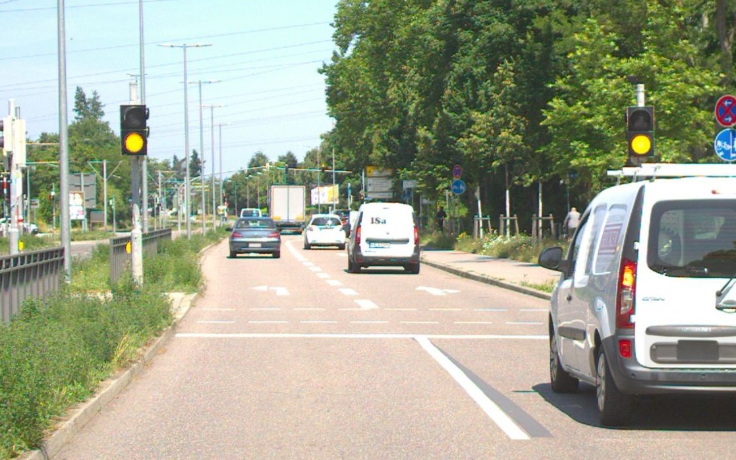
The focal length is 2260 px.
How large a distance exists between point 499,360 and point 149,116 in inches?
422

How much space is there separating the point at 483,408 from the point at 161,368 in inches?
192

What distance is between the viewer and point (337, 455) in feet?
46.5

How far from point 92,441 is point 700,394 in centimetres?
408

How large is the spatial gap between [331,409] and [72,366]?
8.12ft

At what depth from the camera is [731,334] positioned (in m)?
15.2

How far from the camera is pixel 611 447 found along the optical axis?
48.4 feet

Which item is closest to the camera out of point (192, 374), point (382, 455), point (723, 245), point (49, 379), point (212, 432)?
point (49, 379)

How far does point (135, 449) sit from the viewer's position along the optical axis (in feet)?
47.5

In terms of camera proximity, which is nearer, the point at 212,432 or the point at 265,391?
the point at 212,432

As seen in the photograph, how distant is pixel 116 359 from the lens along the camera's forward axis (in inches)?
766

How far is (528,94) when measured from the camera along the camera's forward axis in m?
75.6

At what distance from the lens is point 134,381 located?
18822 mm

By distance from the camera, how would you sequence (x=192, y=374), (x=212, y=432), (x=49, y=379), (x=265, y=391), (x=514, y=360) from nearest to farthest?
(x=49, y=379), (x=212, y=432), (x=265, y=391), (x=192, y=374), (x=514, y=360)

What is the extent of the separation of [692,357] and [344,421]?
2.68 metres

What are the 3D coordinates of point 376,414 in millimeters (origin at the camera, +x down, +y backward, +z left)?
(1392, -17141, -67)

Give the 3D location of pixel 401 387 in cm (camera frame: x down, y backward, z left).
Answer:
(135, -1961, -29)

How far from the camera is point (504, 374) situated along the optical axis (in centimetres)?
2137

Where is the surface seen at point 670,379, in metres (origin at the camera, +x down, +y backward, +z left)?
(1.00, -15.21, -2.04)

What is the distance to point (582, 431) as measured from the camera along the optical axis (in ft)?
51.8

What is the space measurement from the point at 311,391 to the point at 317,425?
3.10 metres

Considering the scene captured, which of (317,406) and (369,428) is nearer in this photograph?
(369,428)

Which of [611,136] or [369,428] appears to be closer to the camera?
[369,428]
